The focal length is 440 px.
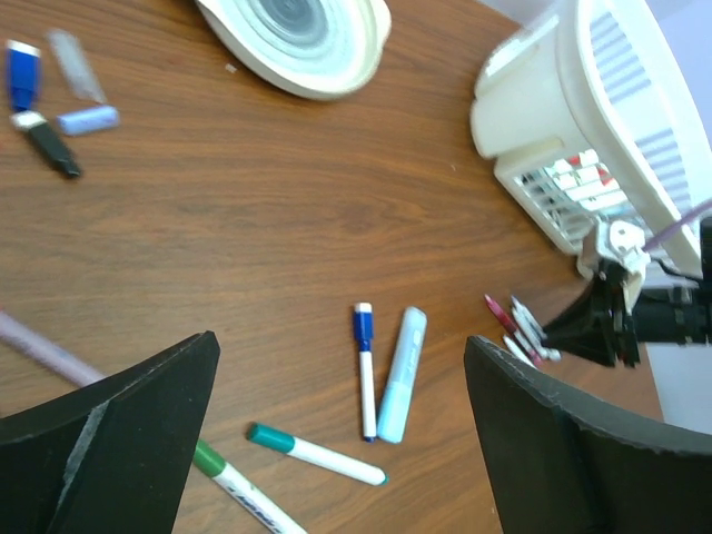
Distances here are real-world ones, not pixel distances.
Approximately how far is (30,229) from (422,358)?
1.024 ft

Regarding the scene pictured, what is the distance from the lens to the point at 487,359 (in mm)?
120

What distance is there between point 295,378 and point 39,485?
0.262 m

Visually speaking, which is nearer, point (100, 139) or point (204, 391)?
point (204, 391)

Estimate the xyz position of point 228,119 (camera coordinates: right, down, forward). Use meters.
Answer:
(-0.103, -0.116, 0.331)

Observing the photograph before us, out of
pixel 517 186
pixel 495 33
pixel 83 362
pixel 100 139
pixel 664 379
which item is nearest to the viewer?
pixel 83 362

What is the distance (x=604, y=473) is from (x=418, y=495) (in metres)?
0.350

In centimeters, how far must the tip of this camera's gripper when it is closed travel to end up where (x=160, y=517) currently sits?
7.0

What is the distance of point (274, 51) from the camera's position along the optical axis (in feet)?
1.171

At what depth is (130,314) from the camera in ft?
0.859

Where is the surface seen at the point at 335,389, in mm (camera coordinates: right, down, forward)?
(-22, 94, 341)

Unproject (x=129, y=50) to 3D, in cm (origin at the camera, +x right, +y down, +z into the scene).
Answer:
(-16.0, -15.1, 29.3)

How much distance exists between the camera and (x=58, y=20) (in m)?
0.270

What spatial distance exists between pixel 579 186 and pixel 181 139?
446 millimetres

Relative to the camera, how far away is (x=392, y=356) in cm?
38.6

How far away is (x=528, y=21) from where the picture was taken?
27.66 inches

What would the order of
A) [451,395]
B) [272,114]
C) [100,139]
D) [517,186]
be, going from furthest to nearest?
1. [517,186]
2. [451,395]
3. [272,114]
4. [100,139]

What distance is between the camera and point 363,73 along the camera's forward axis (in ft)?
1.312

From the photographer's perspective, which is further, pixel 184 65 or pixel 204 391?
pixel 184 65

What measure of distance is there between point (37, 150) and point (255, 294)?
0.155 metres

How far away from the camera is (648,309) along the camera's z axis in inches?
16.08

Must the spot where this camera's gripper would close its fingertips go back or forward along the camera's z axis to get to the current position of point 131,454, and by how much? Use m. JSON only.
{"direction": "back", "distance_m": 0.057}

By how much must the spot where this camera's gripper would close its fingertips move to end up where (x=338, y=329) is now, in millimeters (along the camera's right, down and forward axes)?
(-12, 24, 207)

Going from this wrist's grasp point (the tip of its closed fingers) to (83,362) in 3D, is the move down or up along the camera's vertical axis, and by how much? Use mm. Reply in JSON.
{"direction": "down", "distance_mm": 27}

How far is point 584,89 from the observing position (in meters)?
0.400

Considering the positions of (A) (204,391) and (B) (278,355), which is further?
(B) (278,355)

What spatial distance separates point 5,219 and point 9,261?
2.4cm
